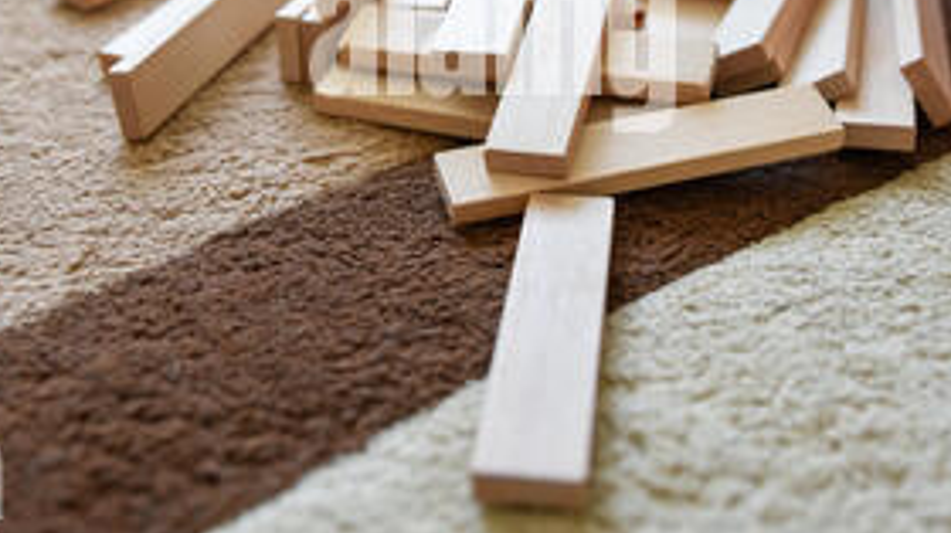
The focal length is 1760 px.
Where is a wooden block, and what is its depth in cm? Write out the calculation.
Location: (653, 151)
Opposite edges: (443, 191), (837, 120)
Apparent span = sqrt((837 - 443)^2 + (191 - 120)^2) = 400 px
Real span: about 7.2 cm
Distance from the camera = focal length * real span / apparent span = 1760 * 7.2 / 400 = 31.7 cm
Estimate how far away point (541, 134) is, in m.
0.312
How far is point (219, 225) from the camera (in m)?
0.310
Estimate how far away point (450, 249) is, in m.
0.304
